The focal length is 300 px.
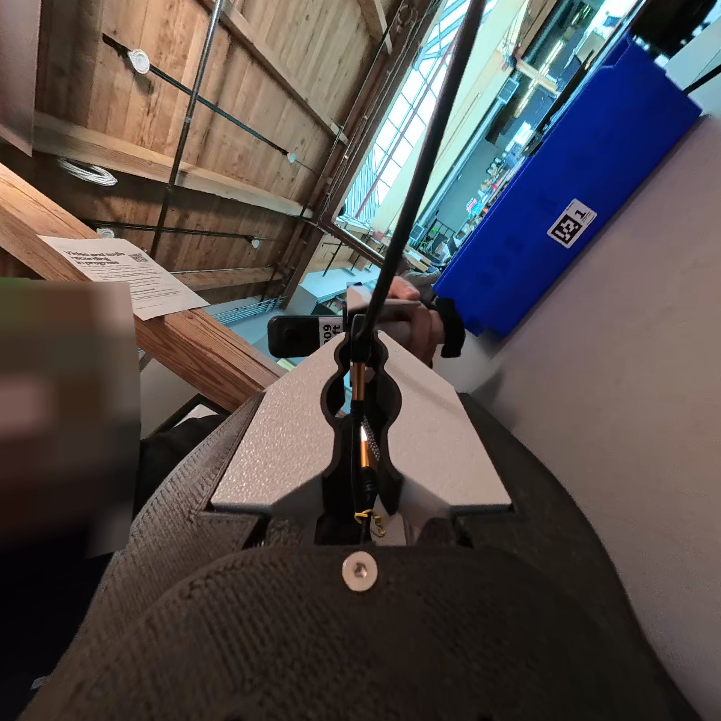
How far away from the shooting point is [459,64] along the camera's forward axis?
0.07m

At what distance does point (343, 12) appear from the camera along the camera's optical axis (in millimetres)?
3477

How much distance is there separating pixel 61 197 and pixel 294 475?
331.2 cm

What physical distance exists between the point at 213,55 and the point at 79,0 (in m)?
1.03

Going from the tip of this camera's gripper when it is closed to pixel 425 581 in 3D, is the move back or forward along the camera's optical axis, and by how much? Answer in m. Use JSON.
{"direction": "back", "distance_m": 0.104}

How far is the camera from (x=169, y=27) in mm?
2202

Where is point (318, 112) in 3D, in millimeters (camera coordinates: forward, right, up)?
(3752, -519, 3072)

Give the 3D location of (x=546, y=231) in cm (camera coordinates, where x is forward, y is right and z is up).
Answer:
(32.5, 19.9, 13.9)

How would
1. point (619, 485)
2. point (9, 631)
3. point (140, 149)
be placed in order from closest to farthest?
point (619, 485) < point (9, 631) < point (140, 149)

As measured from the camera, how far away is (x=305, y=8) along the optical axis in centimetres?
305.0

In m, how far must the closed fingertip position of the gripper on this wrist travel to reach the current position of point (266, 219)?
5.17

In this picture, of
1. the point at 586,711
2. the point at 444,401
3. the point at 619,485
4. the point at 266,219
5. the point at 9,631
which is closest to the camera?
the point at 586,711

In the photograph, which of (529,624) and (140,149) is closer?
(529,624)

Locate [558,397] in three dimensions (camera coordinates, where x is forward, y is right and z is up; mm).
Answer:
(201, 132, -25)

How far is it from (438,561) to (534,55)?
24.948 ft

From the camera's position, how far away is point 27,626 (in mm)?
246

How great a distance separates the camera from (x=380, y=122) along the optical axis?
4676 millimetres

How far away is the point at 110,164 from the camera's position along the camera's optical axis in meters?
2.17

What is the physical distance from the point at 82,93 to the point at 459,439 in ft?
10.65

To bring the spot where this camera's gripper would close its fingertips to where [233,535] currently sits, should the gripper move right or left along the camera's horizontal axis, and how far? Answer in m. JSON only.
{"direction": "left", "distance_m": 0.024}

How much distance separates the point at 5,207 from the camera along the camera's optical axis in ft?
3.23

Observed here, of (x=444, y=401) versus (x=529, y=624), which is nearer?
(x=529, y=624)

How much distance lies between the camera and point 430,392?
0.308 feet

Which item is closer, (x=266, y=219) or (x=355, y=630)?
(x=355, y=630)

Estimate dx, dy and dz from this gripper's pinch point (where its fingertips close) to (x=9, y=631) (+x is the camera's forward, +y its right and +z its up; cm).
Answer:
(8.8, -27.9, -23.0)

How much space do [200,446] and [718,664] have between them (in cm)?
14.2

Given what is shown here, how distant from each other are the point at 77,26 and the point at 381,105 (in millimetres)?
3879
